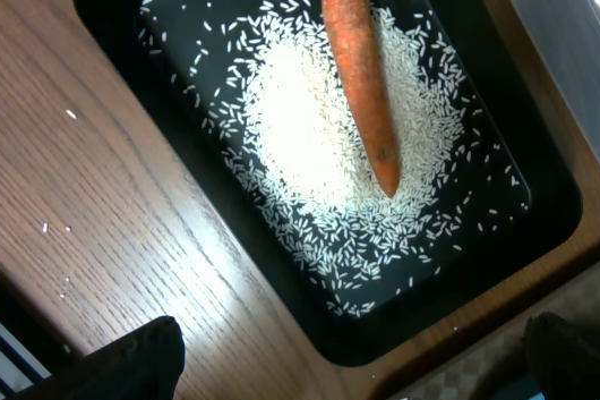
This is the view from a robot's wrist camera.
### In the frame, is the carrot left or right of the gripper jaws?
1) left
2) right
2) right

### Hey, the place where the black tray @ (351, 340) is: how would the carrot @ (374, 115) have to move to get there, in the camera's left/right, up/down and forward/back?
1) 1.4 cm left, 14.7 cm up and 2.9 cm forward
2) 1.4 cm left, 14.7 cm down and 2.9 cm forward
2) 1.4 cm left, 14.7 cm down and 2.9 cm forward

